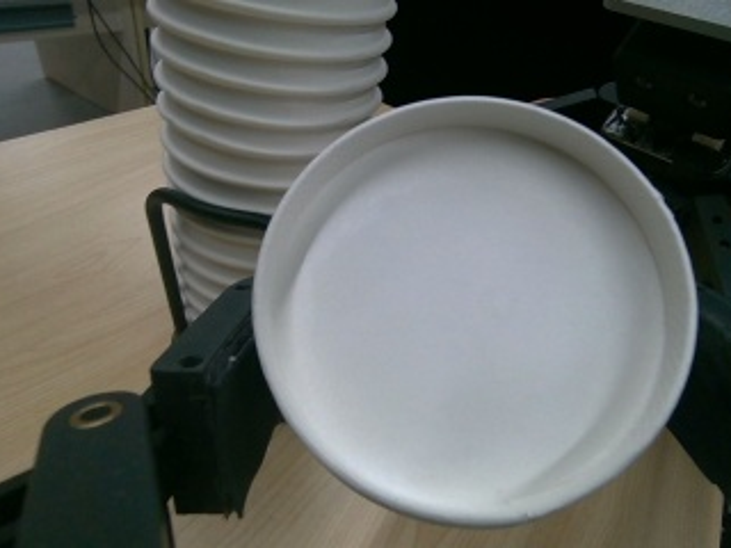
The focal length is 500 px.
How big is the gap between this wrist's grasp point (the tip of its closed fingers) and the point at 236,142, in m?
0.11

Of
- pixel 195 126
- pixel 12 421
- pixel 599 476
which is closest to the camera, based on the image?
pixel 599 476

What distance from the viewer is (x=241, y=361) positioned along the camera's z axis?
77 mm

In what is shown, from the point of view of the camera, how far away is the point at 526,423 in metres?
0.07

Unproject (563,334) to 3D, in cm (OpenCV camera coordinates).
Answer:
(3.0, 0.9, 7.4)

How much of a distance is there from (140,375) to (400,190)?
0.25 metres

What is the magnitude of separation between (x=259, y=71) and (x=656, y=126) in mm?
140

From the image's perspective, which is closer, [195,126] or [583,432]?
[583,432]

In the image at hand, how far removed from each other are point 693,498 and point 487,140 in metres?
0.28

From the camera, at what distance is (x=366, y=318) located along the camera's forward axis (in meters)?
0.08

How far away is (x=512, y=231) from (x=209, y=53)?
13.8 centimetres

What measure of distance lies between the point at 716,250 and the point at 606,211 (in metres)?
0.10

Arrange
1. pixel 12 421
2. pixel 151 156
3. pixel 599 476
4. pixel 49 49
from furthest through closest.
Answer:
pixel 49 49
pixel 151 156
pixel 12 421
pixel 599 476

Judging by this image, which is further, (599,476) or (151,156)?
(151,156)

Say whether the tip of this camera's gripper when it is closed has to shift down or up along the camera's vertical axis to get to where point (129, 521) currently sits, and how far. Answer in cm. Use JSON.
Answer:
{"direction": "down", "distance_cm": 1.8}

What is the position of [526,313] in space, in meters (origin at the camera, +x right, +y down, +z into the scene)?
(0.025, 0.006, 0.075)

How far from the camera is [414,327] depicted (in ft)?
0.25

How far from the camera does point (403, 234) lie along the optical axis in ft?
0.26

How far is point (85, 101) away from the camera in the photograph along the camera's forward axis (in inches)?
75.09

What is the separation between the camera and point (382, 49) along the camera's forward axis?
18.8cm

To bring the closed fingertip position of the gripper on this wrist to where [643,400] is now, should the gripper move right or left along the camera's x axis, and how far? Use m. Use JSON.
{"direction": "right", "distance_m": 0.020}

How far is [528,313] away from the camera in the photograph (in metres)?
0.07

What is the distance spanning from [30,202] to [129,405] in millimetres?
401

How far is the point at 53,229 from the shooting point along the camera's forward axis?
0.37 metres

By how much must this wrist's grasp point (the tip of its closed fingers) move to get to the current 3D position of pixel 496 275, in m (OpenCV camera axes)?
(0.001, -0.007, -0.035)

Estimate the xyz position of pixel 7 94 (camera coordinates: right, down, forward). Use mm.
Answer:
(-1262, -637, 1869)

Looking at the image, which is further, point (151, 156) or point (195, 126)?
point (151, 156)
